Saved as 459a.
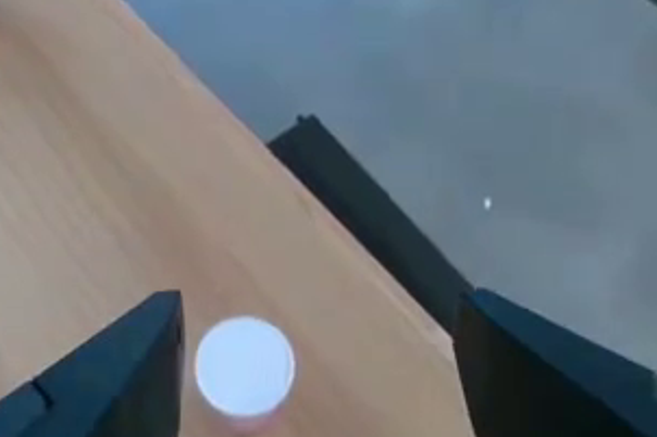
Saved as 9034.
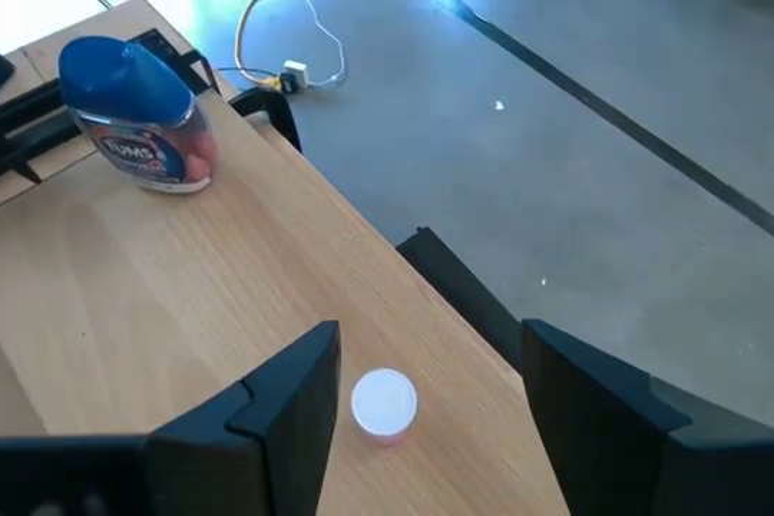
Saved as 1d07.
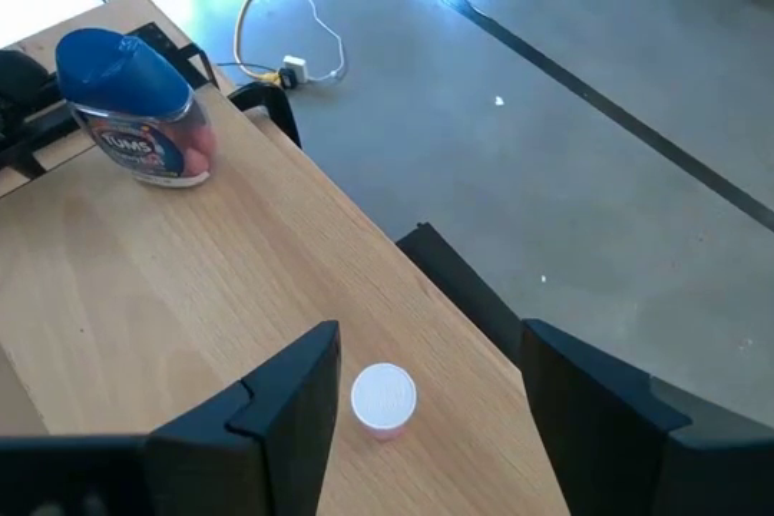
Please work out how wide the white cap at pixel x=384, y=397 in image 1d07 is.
1.1 inches
